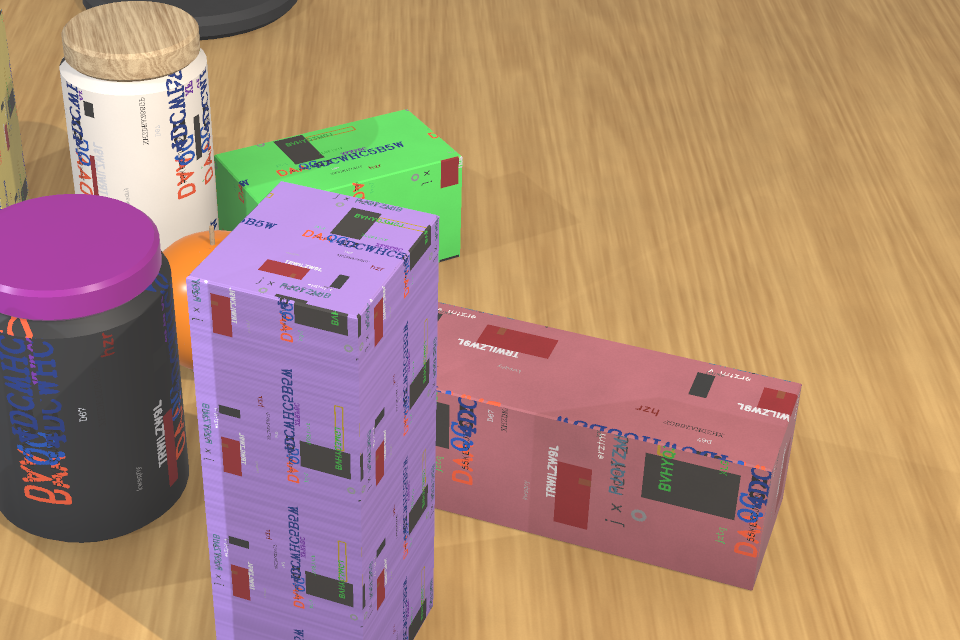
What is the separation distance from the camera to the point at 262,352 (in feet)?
1.920

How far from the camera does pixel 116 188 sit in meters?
0.862

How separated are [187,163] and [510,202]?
0.229 metres

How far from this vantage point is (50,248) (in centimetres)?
70.7

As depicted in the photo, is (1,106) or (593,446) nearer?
(593,446)

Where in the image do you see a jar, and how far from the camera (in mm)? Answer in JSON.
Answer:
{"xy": [141, 113], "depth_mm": 838}

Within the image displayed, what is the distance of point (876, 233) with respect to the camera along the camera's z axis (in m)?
1.002

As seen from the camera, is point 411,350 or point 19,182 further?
point 19,182

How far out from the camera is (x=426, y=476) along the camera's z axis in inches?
26.66

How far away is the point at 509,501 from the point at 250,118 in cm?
43.1

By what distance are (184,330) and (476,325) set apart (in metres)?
0.149

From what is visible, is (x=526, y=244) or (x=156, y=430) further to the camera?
(x=526, y=244)

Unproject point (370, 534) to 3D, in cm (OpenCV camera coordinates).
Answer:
(-4.1, 8.0, 62.6)

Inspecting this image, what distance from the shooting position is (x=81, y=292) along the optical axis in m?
0.683

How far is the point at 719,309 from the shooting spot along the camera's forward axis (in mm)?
929

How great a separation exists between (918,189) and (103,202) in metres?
0.537

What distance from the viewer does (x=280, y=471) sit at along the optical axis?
61.3 cm

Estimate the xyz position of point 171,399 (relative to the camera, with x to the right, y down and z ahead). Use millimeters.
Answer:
(-137, 35, 746)
